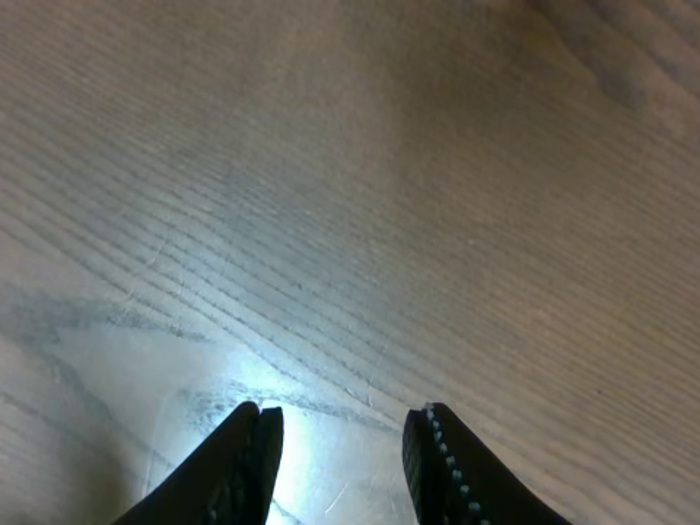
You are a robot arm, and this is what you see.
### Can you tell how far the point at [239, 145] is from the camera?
20.5 centimetres

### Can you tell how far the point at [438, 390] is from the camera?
23.0 centimetres

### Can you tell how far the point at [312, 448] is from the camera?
23.5 centimetres

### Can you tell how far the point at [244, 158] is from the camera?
20.7 centimetres

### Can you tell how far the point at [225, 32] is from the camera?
19.6 centimetres

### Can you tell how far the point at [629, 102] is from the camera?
20.5 centimetres

